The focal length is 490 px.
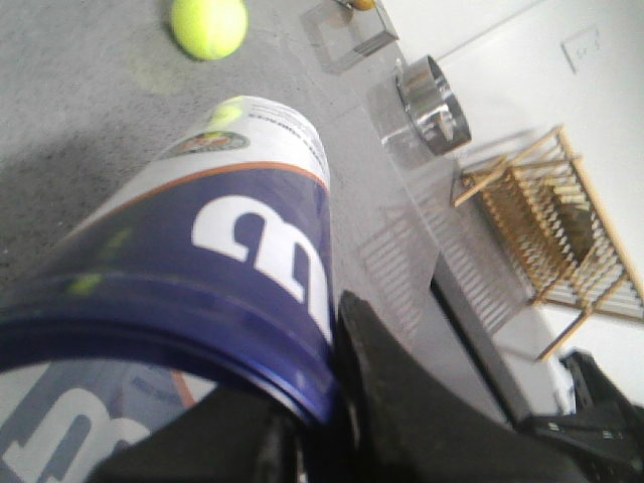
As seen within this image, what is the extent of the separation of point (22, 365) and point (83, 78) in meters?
0.309

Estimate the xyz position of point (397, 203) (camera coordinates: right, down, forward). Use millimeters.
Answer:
(126, -26, 830)

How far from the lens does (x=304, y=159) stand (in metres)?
0.172

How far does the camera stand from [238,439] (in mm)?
65

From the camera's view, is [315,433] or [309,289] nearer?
[315,433]

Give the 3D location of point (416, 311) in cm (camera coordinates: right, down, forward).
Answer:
(13.3, 13.2, 70.7)

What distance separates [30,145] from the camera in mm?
288

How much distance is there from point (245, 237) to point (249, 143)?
0.192ft

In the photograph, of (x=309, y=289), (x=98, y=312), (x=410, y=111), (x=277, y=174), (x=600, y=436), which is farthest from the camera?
(x=410, y=111)

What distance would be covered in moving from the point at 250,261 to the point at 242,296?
0.011 meters

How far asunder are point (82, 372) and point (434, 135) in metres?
1.107

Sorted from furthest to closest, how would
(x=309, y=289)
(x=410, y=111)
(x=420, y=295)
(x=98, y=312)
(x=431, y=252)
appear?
(x=410, y=111), (x=431, y=252), (x=420, y=295), (x=309, y=289), (x=98, y=312)

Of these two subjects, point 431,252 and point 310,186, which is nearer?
point 310,186

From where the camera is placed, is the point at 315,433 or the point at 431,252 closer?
the point at 315,433

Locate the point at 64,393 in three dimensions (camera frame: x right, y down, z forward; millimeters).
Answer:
(-65, 44, 126)

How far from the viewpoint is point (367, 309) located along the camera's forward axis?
114mm

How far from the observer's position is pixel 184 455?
6.1 centimetres

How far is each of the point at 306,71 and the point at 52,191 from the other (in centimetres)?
48.0

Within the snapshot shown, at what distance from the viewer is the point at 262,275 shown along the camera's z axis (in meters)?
0.096

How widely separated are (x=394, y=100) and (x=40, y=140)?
2.956 ft

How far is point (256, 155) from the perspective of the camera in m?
0.145

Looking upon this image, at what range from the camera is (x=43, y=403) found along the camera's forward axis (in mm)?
123

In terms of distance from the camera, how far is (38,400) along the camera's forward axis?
12.2 cm
